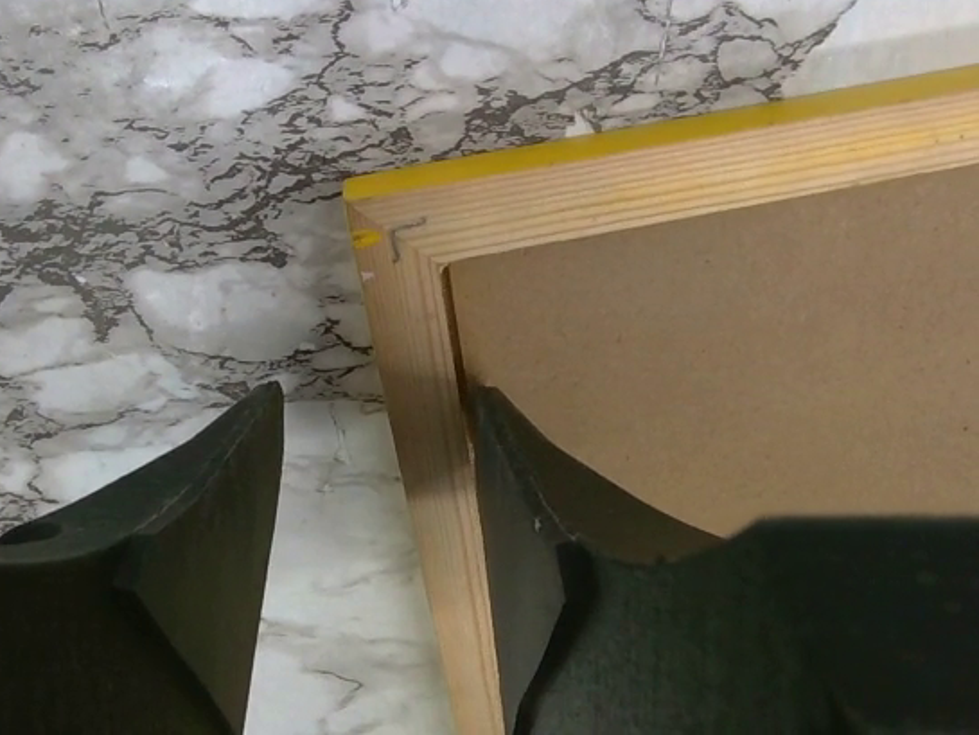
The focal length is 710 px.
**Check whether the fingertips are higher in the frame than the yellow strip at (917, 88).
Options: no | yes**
no

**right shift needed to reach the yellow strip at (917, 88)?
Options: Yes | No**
Yes

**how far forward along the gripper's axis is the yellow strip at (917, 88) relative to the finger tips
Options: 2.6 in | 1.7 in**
1.7 in

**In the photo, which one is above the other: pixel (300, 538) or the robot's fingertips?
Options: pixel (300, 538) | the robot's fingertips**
the robot's fingertips

